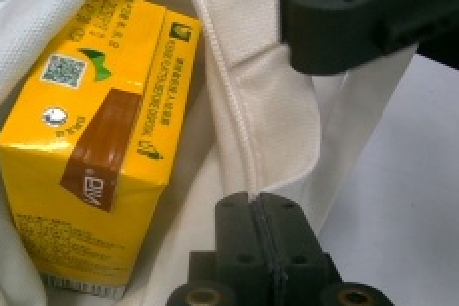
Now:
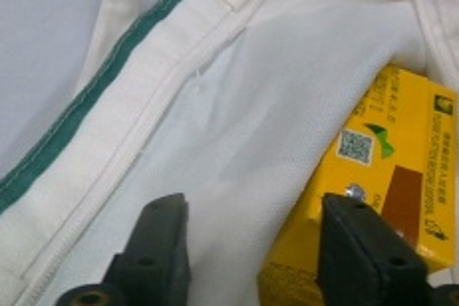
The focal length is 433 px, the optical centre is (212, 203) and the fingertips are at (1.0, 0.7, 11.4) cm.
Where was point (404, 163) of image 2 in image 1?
[121, 86]
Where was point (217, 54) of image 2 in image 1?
out of view
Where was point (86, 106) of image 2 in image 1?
out of view
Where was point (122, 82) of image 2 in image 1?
out of view
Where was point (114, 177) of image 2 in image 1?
out of view
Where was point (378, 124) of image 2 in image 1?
[96, 48]
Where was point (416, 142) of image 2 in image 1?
[140, 66]
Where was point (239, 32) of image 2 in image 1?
out of view
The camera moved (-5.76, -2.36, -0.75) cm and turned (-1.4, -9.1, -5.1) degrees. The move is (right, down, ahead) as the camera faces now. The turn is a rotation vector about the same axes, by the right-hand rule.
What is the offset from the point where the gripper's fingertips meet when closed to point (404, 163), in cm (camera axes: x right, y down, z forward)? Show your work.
In image 1: (121, 86)
Lens distortion: small
Without the rotation = (121, 86) rotated by (1.4, 9.1, 5.1) degrees = (202, 72)
Disparity in x = 202 - 404 = -202 px
Pixels from centre = 202 - 212 = -10 px
Depth = (focal length * move right - pixels from centre * move ahead) / disparity = (433 * (-5.76) - (-10) * (-0.75)) / (-202) = (-2494.08 - 7.5) / (-202) = -2501.58 / (-202) = 12.4 cm
Right of the camera = (x - centre x) * depth / focal length = (404 - 212) * 12.4 / 433 = 5.5 cm
Down from the camera = (y - centre y) * depth / focal length = (163 - 203) * 12.4 / 433 = -1.1 cm
Offset = (right, down, depth) - fingertips = (5.5, -1.1, 12.4) - (1.0, 0.7, 11.4) = (4.5, -1.8, 1.0) cm
Between the fingers? no
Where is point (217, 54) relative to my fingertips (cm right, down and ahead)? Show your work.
In image 1: out of view, so can't triangulate
Depth ~ 18.2 cm
Right of the camera = (x - centre x) * depth / focal length = (217 - 212) * 18.2 / 433 = 0.2 cm
Down from the camera = (y - centre y) * depth / focal length = (54 - 203) * 18.2 / 433 = -6.3 cm
Offset = (right, down, depth) - fingertips = (0.2, -6.3, 18.2) - (1.0, 0.7, 11.4) = (-0.8, -7.0, 6.8) cm
Between the fingers? no
